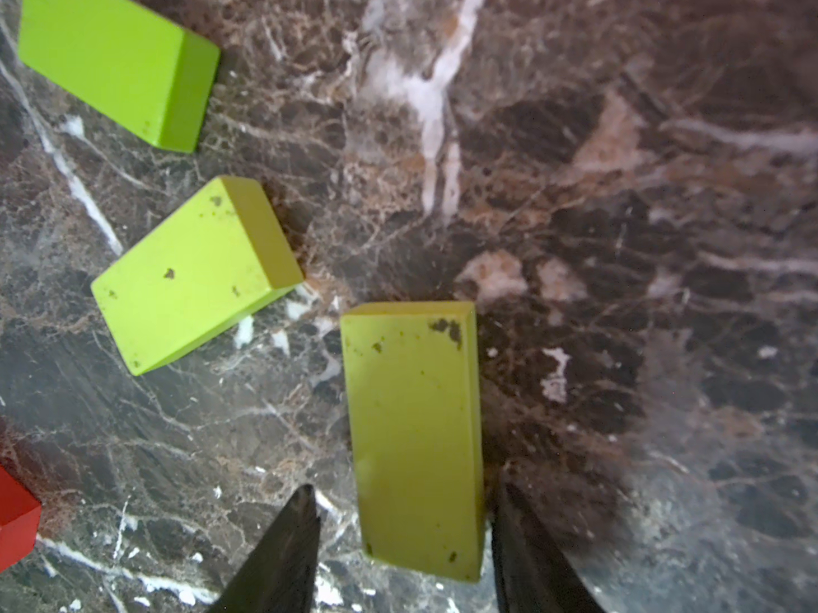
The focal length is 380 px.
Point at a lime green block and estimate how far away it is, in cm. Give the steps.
Position in the image: (113, 52)
Edge pixels: (22, 9), (205, 106)
Size in pixels = sqrt((205 - 22)**2 + (106 - 9)**2) = 207 px
Actual size ~ 5.9 cm
Distance = focal length * actual size / size in pixels = 380 * 5.9 / 207 = 10.8 cm
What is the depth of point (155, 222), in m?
0.12
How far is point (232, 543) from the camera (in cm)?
13.3
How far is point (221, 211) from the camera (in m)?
0.09
